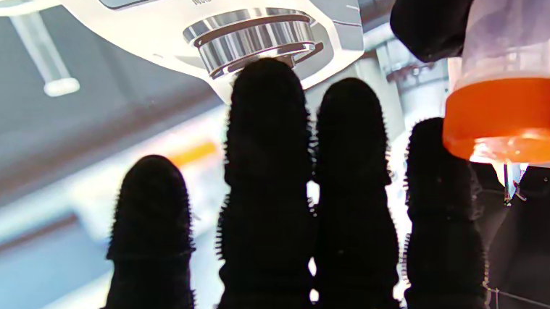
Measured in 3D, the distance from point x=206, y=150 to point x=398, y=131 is 67 centimetres.
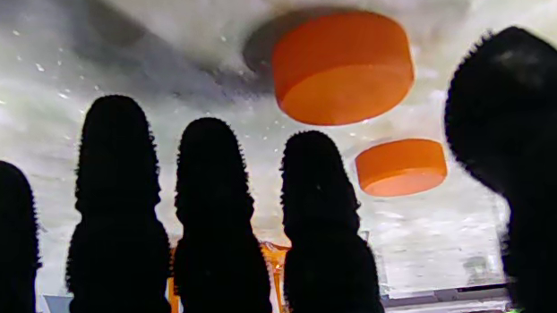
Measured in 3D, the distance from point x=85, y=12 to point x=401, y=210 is 23 centimetres.
